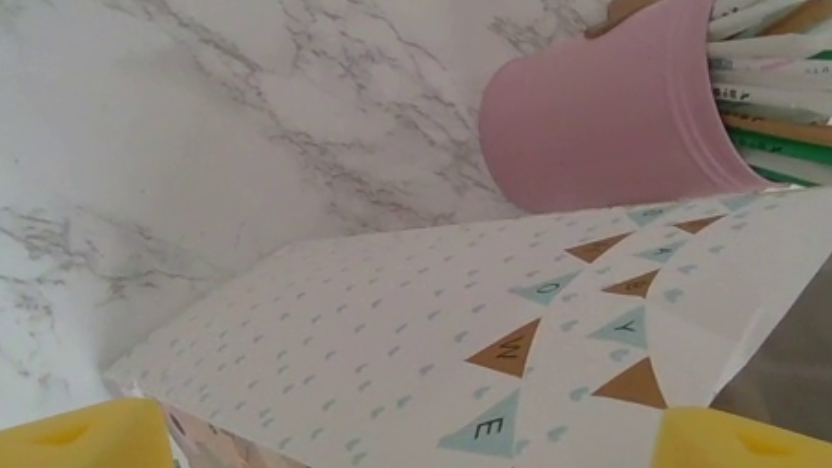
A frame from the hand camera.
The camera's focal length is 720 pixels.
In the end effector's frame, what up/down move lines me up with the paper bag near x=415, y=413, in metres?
Shift 0.038 metres down.
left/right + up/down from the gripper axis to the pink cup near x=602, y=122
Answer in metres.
The gripper should go 0.096 metres right and 0.066 metres down.
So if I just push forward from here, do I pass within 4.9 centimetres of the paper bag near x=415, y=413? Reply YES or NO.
YES
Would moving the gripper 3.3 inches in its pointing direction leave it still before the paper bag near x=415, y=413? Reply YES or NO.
NO
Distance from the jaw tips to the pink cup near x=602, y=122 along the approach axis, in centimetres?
It's 28.2 centimetres.
